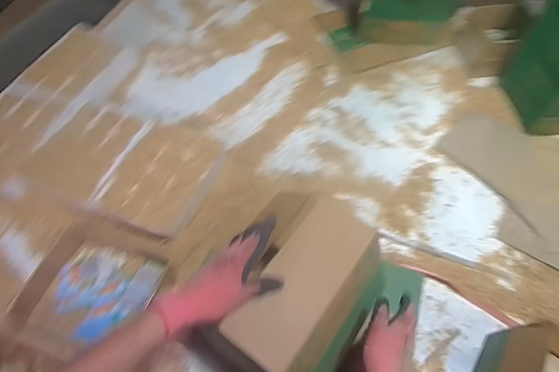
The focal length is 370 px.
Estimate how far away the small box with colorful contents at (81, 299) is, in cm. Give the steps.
Endpoints: (21, 343), (140, 237)
Actual size: about 29.4 cm
Apparent size = sqrt((140 - 21)^2 + (343 - 237)^2) = 159 px
Depth = focal length * actual size / apparent size = 370 * 29.4 / 159 = 68.4 cm
